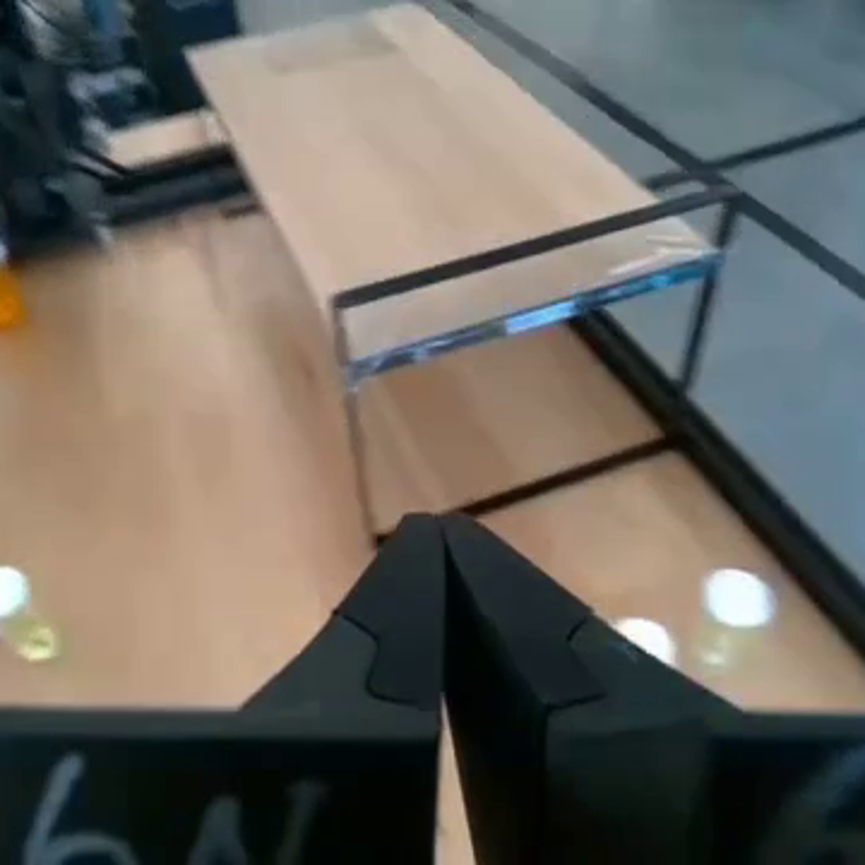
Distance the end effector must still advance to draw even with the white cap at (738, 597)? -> 0.204 metres.
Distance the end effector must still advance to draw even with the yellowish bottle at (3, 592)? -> 0.239 metres.
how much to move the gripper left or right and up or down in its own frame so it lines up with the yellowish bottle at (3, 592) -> Left by 0.190 metres; down by 0.159 metres.
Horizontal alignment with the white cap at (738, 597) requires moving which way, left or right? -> Right.
